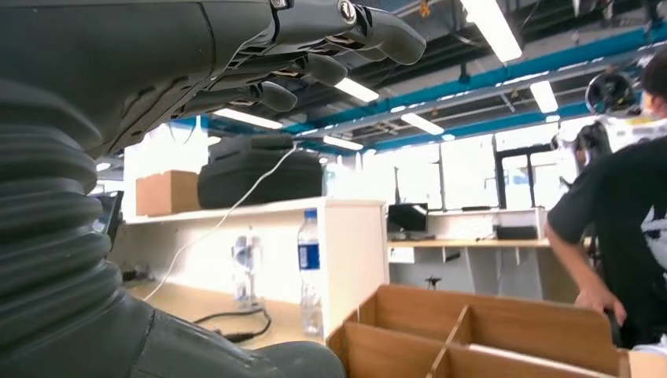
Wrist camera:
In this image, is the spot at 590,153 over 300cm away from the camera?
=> No
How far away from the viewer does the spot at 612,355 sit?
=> About 21.5cm from the camera.
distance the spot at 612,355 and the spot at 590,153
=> Somewhere around 177.8cm.
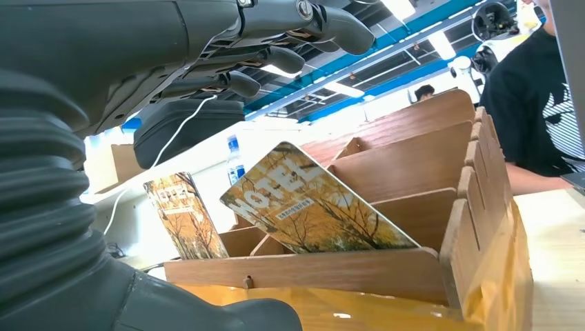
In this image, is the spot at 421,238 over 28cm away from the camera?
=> No
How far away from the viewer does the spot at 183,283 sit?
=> About 19.6cm from the camera.
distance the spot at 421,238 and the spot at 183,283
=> Somewhere around 15.3cm.
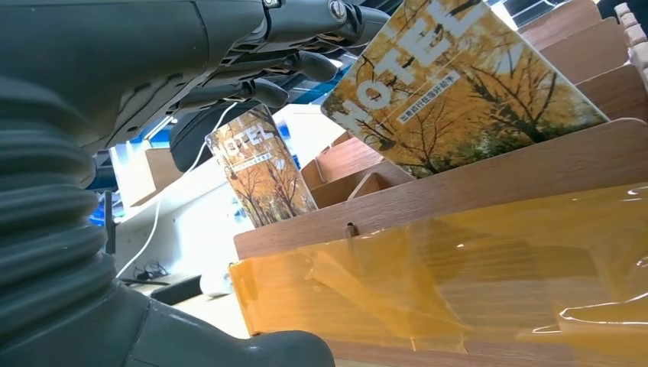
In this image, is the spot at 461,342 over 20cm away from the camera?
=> No
